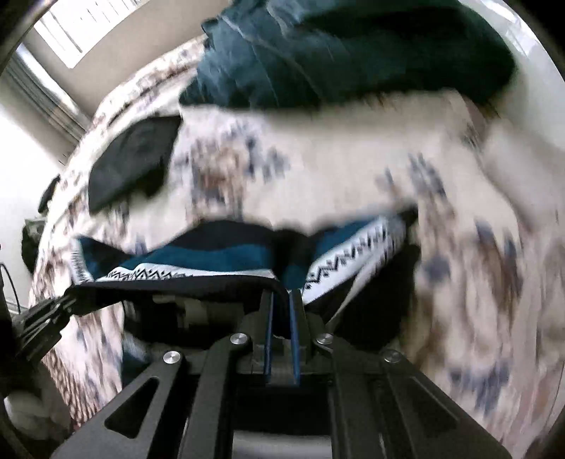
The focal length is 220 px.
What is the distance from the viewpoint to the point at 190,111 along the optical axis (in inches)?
18.81

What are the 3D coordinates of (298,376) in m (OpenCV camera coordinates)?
(0.008, 0.049, 0.066)

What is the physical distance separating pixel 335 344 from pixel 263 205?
269mm

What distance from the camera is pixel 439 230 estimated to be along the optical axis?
24.9cm

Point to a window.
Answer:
[73,28]

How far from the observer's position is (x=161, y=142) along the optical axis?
43.0 centimetres

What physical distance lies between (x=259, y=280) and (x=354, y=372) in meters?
0.07

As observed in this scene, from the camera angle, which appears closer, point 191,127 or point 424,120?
point 424,120

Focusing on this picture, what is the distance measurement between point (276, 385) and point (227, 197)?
318 millimetres

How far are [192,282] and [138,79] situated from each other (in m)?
1.41

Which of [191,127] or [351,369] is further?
[191,127]

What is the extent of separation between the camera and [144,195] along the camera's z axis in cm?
40.7

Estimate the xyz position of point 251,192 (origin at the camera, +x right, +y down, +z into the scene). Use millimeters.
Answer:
(-41, -76, 340)

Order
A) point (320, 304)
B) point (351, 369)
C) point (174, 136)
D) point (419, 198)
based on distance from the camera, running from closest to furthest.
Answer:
point (351, 369) < point (320, 304) < point (419, 198) < point (174, 136)

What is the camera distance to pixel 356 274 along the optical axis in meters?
0.12

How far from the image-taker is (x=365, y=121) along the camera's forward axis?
0.34 metres

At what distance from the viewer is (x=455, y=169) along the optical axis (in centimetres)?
26.9

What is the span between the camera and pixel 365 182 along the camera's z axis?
0.30 metres
